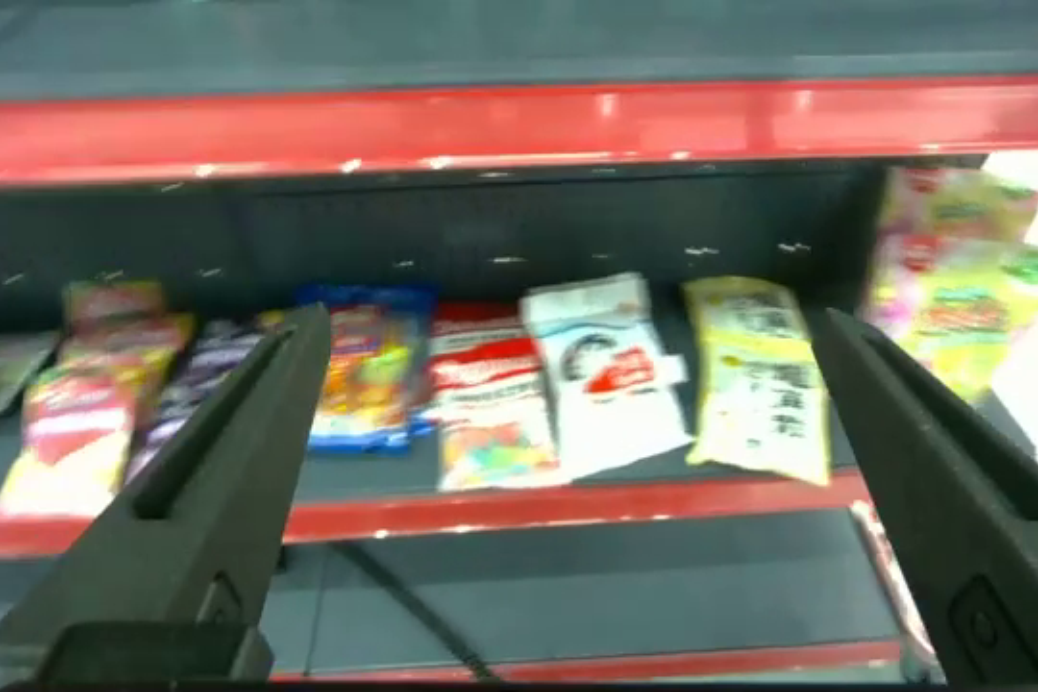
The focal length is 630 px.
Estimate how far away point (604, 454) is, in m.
0.650
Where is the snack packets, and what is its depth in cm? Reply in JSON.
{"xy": [577, 393], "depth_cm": 67.1}
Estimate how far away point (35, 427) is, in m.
0.651
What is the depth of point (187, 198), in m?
0.700
